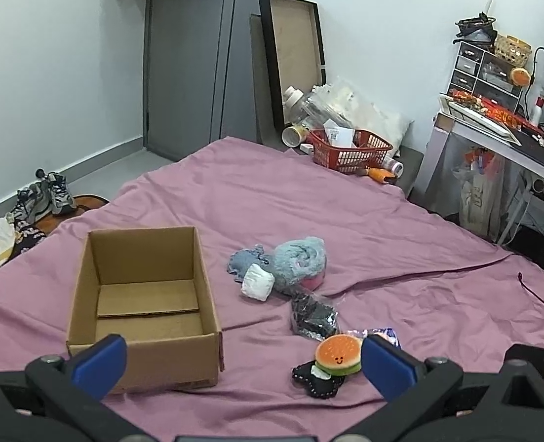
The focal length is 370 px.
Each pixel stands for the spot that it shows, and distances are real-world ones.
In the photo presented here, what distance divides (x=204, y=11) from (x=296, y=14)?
51.7cm

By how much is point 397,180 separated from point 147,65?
1349 millimetres

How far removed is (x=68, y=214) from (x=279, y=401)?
126.2 cm

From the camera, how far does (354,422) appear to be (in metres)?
0.363

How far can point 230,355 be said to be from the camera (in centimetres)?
42.0

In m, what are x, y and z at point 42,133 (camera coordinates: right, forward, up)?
(-0.952, 1.296, 0.389)

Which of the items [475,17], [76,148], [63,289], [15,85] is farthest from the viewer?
[76,148]

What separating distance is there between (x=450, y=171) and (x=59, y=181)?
1.477 m

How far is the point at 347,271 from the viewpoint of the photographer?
0.554m

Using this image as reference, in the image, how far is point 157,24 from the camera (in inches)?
59.55

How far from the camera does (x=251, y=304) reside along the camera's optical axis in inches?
19.82

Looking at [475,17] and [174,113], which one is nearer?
[475,17]

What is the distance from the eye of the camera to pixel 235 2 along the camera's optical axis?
128.6cm

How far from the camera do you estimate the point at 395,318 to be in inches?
19.80

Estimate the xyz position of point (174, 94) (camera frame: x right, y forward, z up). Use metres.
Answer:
(-0.461, 1.659, 0.615)

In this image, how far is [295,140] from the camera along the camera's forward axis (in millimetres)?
1064

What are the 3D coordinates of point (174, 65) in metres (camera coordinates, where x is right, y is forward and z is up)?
(-0.442, 1.574, 0.738)

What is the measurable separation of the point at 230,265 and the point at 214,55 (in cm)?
119.5

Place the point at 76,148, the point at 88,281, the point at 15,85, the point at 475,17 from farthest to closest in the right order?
the point at 76,148
the point at 15,85
the point at 475,17
the point at 88,281

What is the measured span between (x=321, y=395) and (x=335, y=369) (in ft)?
0.113

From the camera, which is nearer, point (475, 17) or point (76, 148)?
point (475, 17)

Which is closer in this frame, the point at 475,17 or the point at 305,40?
the point at 475,17

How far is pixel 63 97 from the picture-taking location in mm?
1323
